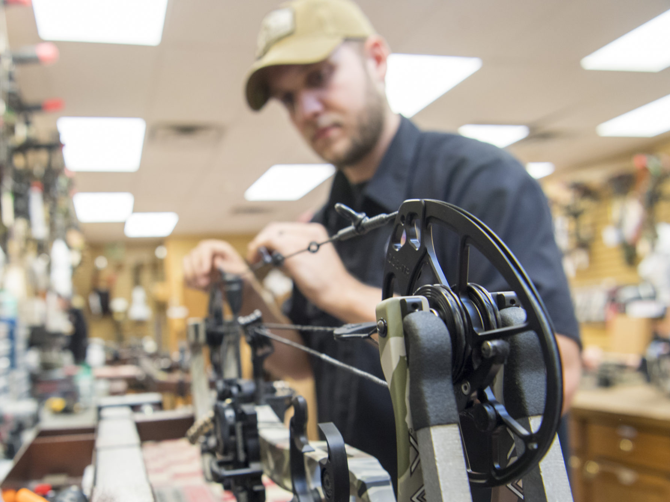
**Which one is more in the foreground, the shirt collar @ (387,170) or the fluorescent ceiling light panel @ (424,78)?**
the shirt collar

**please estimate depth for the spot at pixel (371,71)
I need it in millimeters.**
~1094 mm

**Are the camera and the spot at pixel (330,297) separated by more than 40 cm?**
yes

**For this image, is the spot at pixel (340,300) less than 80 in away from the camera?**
yes

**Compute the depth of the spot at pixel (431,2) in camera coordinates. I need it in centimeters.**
~319.2 cm

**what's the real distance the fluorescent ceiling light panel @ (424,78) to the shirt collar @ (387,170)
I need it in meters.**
~3.593 m

